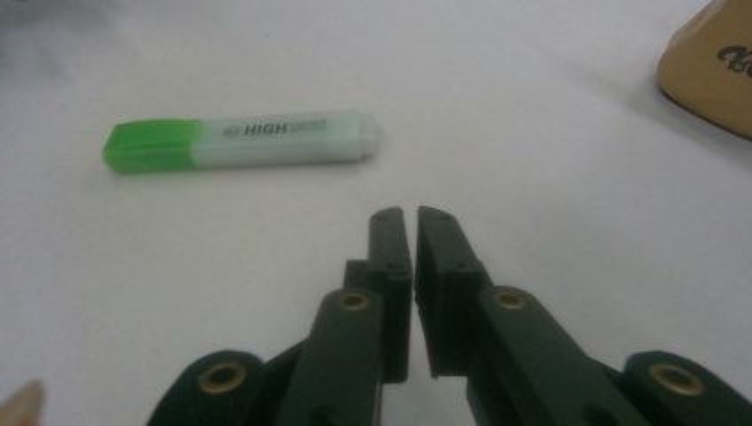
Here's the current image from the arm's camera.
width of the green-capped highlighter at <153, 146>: 2.3 centimeters
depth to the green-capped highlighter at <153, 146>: 17.0 centimeters
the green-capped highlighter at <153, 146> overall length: 12.3 centimeters
